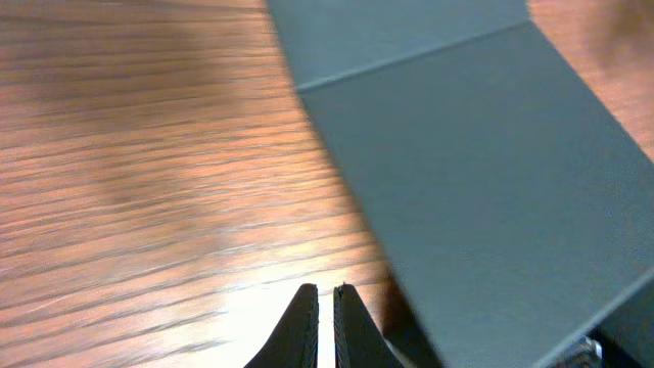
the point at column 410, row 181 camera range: 17.5 cm
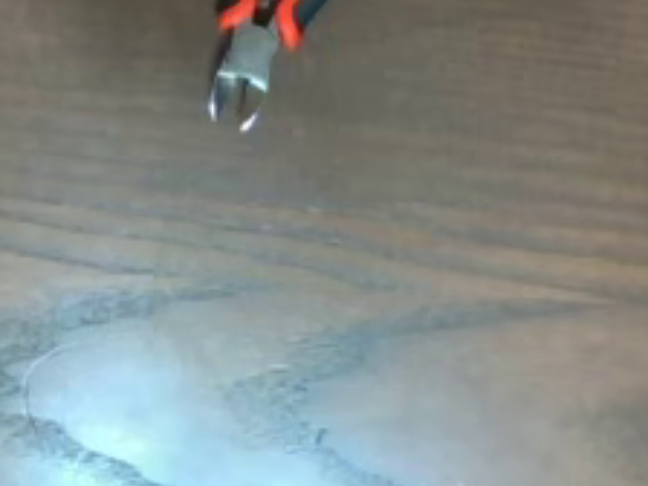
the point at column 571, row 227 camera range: 28.9 cm
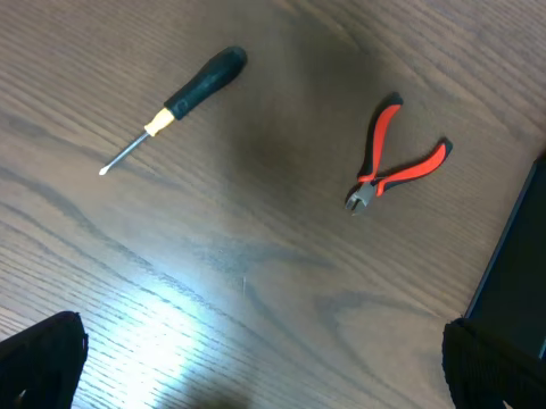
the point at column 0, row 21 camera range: 29.4 cm
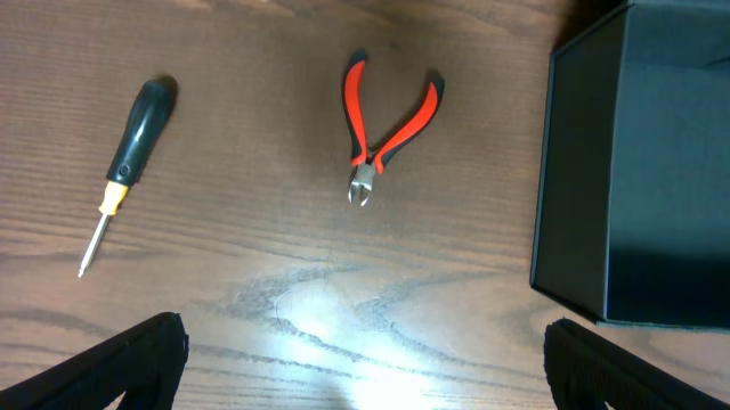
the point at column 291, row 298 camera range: 27.7 cm
